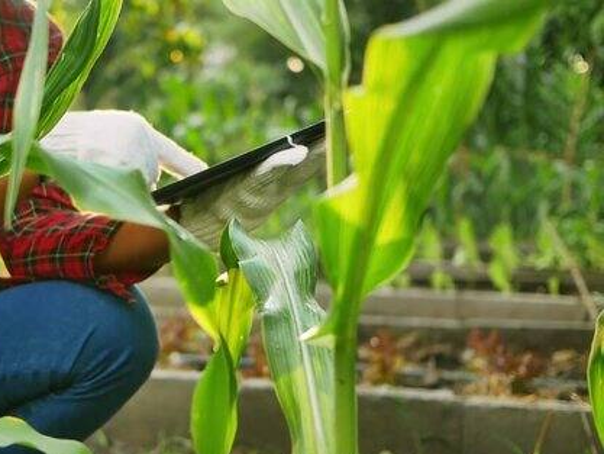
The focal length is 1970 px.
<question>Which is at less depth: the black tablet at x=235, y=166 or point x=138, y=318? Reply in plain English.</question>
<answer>Looking at the black tablet at x=235, y=166 and point x=138, y=318, what sits nearer the lens is the black tablet at x=235, y=166.</answer>
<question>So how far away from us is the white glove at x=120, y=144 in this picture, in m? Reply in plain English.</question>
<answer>The scene depth at the white glove at x=120, y=144 is 2.21 m.</answer>
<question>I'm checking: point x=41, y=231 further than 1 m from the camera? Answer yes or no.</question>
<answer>Yes</answer>
